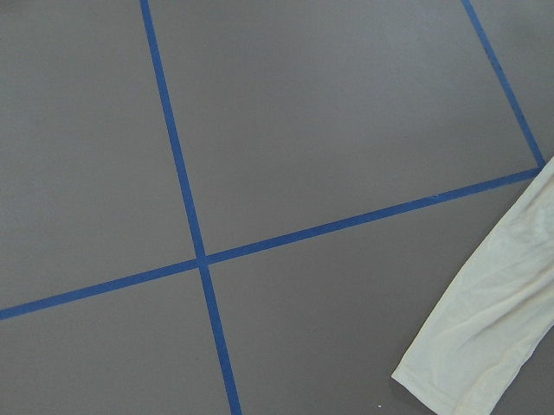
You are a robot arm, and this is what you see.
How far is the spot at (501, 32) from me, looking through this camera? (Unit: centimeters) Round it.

I'd estimate 51 centimeters.

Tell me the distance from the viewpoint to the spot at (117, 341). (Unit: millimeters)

That's 399 millimeters.

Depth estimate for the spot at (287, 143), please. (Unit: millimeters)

Maybe 460 millimeters.

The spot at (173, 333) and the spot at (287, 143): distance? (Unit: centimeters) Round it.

approx 24 centimeters

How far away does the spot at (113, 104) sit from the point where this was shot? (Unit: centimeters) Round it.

About 47 centimeters.

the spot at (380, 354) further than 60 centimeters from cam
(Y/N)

N

